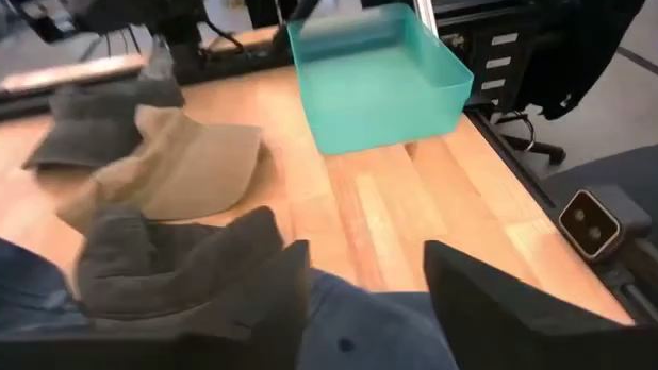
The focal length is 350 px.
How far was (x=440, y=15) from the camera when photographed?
599 millimetres

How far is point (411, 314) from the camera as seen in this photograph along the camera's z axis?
0.256m

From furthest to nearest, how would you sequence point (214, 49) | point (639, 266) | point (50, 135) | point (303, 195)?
point (214, 49)
point (50, 135)
point (303, 195)
point (639, 266)

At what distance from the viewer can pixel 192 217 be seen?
0.357 metres

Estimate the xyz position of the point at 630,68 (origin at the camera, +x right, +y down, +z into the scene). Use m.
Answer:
(1.646, -0.636, 1.863)

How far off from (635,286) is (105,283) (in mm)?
393

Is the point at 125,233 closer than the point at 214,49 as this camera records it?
Yes

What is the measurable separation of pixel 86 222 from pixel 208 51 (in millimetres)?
364

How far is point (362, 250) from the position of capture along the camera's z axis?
0.309m

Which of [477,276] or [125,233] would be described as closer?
[477,276]

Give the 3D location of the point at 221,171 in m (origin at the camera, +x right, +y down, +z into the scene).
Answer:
(-0.112, -0.014, 0.360)

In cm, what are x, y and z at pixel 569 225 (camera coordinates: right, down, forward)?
(20.0, 3.4, 28.3)

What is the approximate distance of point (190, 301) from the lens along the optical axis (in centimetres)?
24.9

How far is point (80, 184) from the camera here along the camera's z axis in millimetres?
420

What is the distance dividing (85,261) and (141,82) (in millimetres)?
311

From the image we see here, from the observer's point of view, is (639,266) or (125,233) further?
(125,233)

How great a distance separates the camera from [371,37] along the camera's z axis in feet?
1.796

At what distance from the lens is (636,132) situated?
5.009ft

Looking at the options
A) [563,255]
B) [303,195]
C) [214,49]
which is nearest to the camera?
[563,255]

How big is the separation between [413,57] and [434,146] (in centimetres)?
19.2

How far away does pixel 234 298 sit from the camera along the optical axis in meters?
0.068

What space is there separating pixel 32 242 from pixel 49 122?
0.261 m

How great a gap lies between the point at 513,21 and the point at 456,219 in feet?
1.480
